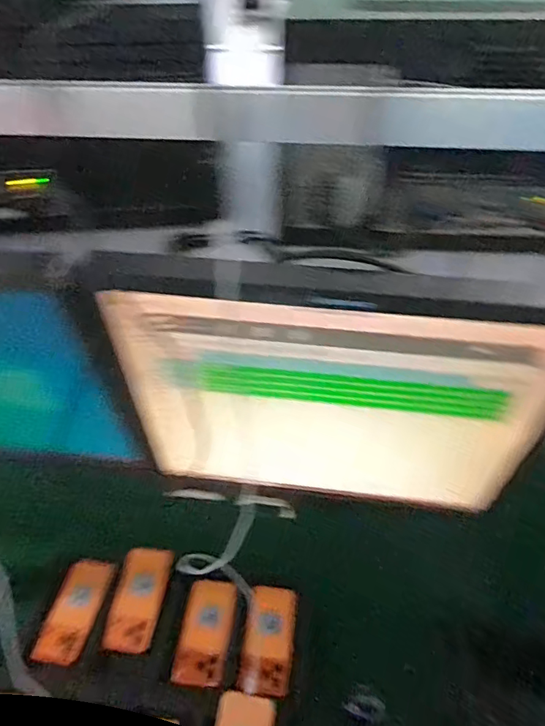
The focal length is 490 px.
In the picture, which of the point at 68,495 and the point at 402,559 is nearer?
the point at 402,559

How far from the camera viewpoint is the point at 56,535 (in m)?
0.915

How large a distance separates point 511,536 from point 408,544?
16.5cm

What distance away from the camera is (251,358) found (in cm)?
38.7

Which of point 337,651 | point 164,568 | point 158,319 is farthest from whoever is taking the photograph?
point 164,568

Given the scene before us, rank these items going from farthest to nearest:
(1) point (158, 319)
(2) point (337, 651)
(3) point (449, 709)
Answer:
1. (2) point (337, 651)
2. (3) point (449, 709)
3. (1) point (158, 319)

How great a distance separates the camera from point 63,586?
2.890 ft

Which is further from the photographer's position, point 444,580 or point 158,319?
point 444,580

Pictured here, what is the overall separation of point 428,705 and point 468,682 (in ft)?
0.216

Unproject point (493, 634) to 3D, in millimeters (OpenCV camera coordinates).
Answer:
(308, 379, 677)

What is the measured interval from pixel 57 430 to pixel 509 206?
0.765m

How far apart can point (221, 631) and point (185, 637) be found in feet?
0.192

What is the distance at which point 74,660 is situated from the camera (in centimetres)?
78.5

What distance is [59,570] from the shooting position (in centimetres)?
91.8

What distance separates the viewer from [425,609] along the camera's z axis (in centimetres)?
74.0

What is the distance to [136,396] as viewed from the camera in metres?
0.446

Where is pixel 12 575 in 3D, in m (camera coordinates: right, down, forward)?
(-0.469, 0.384, 0.875)

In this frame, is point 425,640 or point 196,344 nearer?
point 196,344

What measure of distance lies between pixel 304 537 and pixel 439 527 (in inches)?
9.50

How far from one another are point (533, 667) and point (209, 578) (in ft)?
1.688

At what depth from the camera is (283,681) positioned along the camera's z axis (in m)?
0.764

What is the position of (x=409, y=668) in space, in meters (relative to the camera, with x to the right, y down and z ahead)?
(0.203, 0.451, 0.717)

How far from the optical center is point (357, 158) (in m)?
0.402
